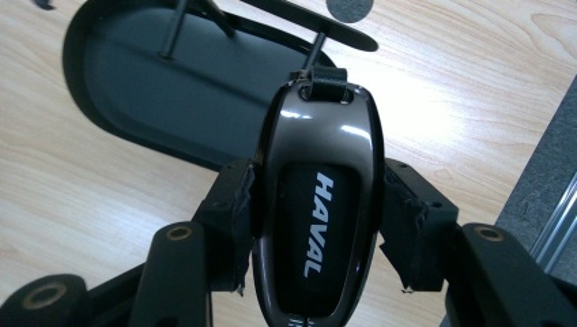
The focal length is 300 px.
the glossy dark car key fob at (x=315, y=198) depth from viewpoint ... 3 in
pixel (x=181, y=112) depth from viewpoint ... 13 in
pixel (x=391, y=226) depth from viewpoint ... 3 in
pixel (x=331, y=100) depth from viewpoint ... 3 in
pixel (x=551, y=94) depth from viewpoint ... 12 in
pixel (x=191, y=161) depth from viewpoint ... 13 in
